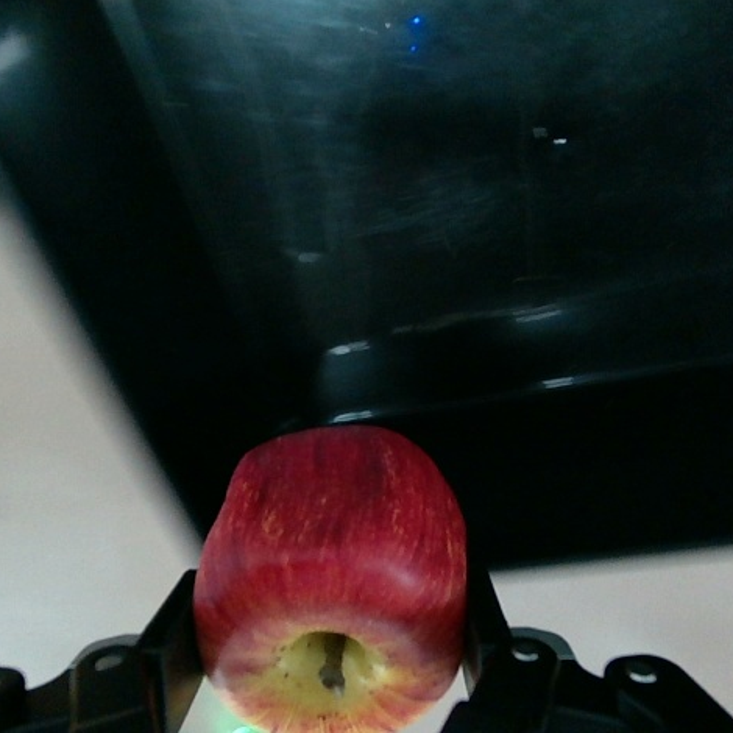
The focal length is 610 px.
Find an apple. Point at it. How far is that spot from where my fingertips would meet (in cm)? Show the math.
Where the fingertips would meet: pixel (336, 593), depth ≈ 16.4 cm
Apple: pixel (329, 593), depth ≈ 12.4 cm
Ahead = object depth − fingertip depth = 12.4 − 16.4 = -4.0 cm
Right of the fingertips ≈ 0.1 cm
Down from the fingertips ≈ -1.5 cm
Distance = √(ahead² + right² + down²) = √((-4.0)² + 0.1² + (-1.5)²) = 4.3 cm
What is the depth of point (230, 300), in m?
0.276
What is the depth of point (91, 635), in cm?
43.8
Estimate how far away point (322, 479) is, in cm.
14.3
